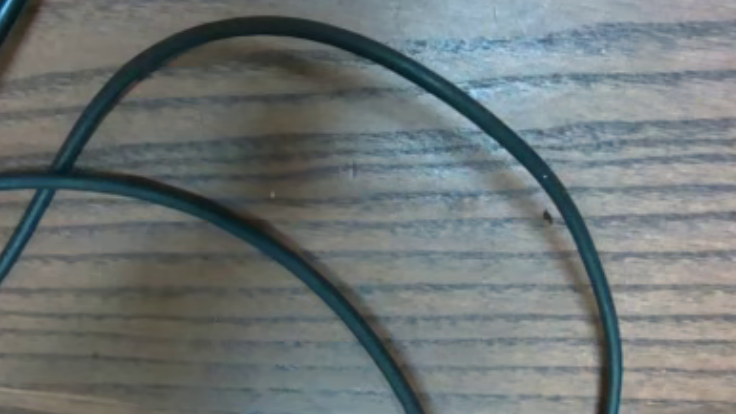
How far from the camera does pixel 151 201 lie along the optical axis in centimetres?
13.7

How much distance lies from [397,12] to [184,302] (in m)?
0.080

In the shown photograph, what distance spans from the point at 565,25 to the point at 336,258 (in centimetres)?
7.1

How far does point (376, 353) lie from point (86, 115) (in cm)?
8.2

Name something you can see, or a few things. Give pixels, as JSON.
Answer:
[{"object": "cables", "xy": [273, 25]}]

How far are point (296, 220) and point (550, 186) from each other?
0.183ft

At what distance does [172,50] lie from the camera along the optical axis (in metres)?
0.133

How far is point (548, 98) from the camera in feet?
0.463

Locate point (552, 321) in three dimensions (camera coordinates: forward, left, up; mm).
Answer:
(146, -43, -27)

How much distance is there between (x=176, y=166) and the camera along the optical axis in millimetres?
138

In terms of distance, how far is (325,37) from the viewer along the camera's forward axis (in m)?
0.135

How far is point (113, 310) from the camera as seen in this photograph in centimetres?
14.0

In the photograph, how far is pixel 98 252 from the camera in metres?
0.138

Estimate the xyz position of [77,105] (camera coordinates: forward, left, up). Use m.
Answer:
(0.135, 0.064, 0.022)

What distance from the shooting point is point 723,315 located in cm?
14.9
